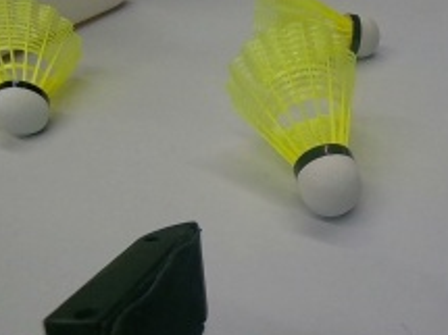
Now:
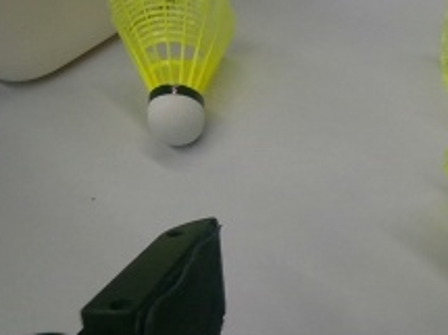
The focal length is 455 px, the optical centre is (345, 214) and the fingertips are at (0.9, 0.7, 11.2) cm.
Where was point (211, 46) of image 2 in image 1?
[55, 57]
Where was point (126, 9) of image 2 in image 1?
out of view
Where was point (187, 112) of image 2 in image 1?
[29, 103]
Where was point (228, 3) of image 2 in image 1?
[71, 26]
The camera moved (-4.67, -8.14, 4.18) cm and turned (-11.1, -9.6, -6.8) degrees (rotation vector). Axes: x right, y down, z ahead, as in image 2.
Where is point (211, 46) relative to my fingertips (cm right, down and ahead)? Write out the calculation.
In image 1: (55, 57)
Lens distortion: small
With the camera's turn undone = (55, 57) rotated by (11.1, 9.6, 6.8) degrees = (157, -61)
Shift in y = -61 - 46 = -107 px
Pixels from centre = -61 - 214 = -275 px
Depth = (focal length × move down - pixels from centre × move ahead) / shift = (455 × (-8.14) - (-275) × 4.18) / (-107) = (-3703.7 - (-1149.5)) / (-107) = -2554.2 / (-107) = 23.9 cm
Right of the camera = (x - centre x) × depth / focal length = (211 - 345) × 23.9 / 455 = -7.0 cm
Down from the camera = (y - centre y) × depth / focal length = (46 - 214) × 23.9 / 455 = -8.8 cm
Offset = (right, down, depth) - fingertips = (-7.0, -8.8, 23.9) - (0.9, 0.7, 11.2) = (-7.9, -9.5, 12.7) cm
Would the fingertips close on that exact spot? no
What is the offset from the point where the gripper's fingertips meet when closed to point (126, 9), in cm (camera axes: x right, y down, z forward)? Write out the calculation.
In image 1: out of view, so can't triangulate
Estimated depth ≈ 22.2 cm
Right of the camera ≈ -10.8 cm
Down from the camera ≈ -10.1 cm
Offset = (right, down, depth) - fingertips = (-10.8, -10.1, 22.2) - (0.9, 0.7, 11.2) = (-11.7, -10.8, 11.0) cm
Would the fingertips close on that exact spot? no
